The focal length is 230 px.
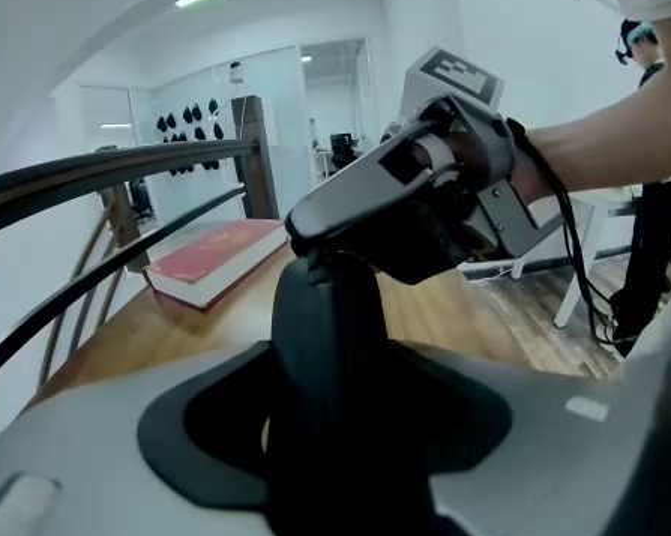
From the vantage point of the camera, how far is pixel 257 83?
2279 millimetres

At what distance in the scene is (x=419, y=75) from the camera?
0.354 feet

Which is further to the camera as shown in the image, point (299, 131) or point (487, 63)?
point (299, 131)

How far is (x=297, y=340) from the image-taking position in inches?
3.98

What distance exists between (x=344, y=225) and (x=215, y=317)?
0.280 meters

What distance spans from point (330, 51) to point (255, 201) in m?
2.951

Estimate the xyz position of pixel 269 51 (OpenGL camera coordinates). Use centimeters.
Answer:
(-83.2, 275.2, -205.1)

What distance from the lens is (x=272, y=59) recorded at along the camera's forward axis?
2.113 meters

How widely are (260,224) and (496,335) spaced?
491mm

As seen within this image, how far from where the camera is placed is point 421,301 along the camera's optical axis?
1.007ft

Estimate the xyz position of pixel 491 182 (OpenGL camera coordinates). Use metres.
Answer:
(0.095, 0.049, -0.116)

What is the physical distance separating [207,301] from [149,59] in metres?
4.285

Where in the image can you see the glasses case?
(335, 398)

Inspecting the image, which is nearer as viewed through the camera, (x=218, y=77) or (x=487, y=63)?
(x=487, y=63)

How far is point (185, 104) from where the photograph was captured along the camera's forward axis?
2.369 m

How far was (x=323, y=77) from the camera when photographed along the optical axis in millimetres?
3377

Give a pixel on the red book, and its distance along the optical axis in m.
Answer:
[215, 260], 0.360 m

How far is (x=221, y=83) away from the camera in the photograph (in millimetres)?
2246

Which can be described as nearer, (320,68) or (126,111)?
(126,111)
